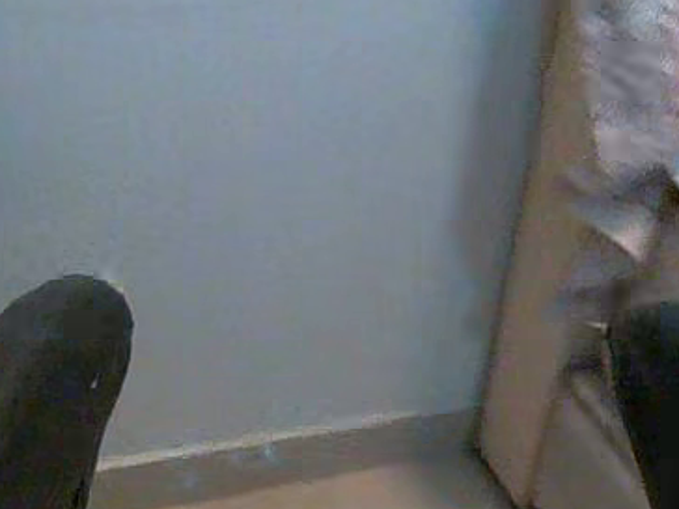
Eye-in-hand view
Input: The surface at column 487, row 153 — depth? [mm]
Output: ~917 mm
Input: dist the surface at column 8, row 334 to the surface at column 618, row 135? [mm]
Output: ~677 mm
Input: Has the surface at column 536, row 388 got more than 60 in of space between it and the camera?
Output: no
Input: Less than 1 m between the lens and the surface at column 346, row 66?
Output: yes
